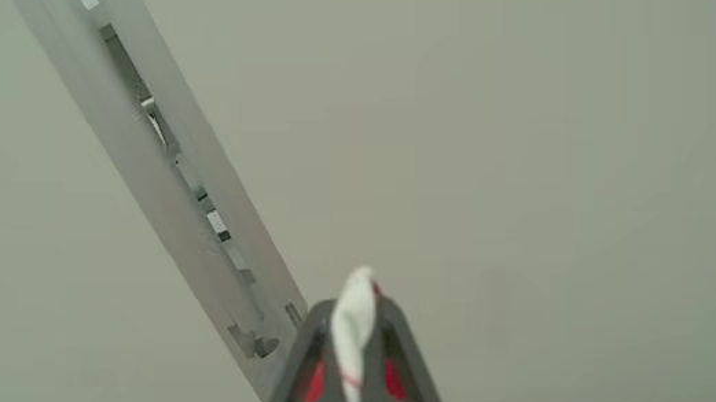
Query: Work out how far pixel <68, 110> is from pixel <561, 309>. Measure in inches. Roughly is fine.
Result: Roughly 15 inches.
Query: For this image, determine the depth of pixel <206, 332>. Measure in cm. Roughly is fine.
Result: It's roughly 55 centimetres from the lens.
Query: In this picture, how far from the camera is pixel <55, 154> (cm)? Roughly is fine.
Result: Pixel <55, 154> sits about 51 centimetres away.
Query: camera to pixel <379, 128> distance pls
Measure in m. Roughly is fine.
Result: Depth: 0.48 metres.
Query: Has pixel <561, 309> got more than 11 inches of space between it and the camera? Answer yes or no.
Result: yes
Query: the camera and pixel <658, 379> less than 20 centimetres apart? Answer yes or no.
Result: no
